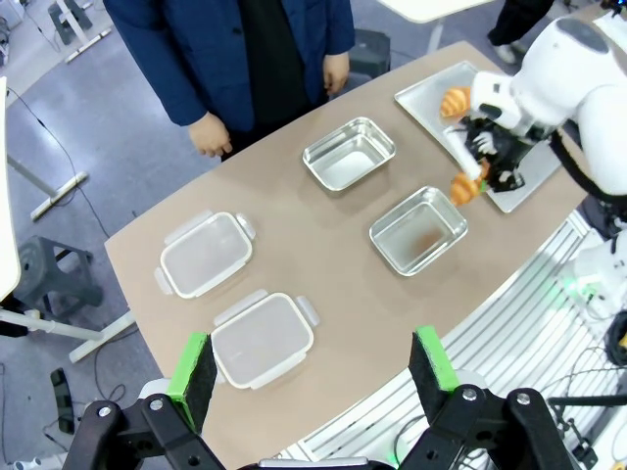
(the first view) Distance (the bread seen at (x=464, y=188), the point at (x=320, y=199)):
32.2 cm
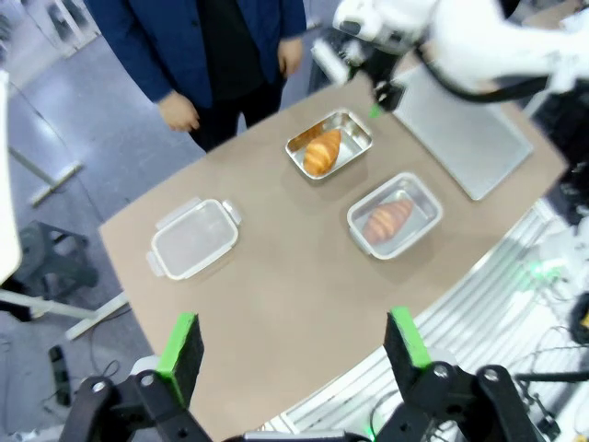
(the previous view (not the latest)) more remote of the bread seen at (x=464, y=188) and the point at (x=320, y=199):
the point at (x=320, y=199)
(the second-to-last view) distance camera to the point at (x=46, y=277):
120.0 cm
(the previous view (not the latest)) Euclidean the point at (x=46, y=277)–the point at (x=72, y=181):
86.7 cm
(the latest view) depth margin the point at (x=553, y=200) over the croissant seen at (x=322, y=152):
94.4 cm
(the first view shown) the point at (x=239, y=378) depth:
64.4 cm
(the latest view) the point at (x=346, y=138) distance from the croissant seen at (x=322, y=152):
10.6 cm
